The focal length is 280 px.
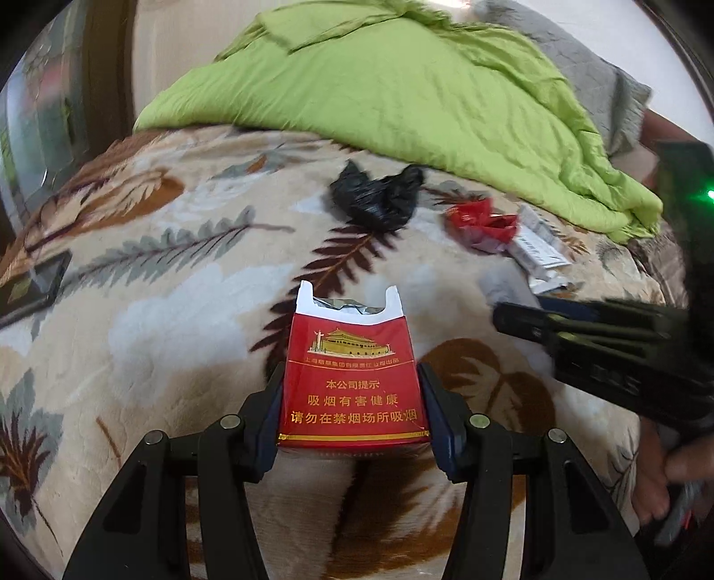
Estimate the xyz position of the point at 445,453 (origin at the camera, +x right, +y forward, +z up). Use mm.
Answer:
(28, 73, -49)

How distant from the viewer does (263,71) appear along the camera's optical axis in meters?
0.339

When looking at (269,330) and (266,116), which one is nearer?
(269,330)

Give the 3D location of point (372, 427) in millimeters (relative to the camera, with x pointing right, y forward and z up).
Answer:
(6, 91, -47)

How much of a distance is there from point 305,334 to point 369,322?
31 millimetres

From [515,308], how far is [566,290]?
188 mm

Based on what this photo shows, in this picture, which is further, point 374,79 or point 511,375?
point 374,79

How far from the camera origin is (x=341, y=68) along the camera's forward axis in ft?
1.173

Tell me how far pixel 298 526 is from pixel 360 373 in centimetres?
7.4

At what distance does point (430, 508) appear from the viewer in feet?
0.313

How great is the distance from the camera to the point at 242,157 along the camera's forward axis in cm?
30.8

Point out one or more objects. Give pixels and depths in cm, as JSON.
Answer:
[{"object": "leaf-patterned blanket", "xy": [179, 268], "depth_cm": 16.9}, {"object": "crumpled black bag", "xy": [377, 196], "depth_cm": 21.6}, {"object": "opened red cigarette pack", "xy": [353, 379], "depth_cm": 10.7}, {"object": "green quilt", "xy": [402, 89], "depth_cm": 38.0}]

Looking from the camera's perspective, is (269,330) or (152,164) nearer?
(269,330)

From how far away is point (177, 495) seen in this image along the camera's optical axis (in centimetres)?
5.1

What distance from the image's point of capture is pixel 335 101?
36.8cm

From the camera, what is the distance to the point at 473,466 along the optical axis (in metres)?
0.063

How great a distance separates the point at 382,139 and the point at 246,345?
38.6cm

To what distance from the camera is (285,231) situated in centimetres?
20.1
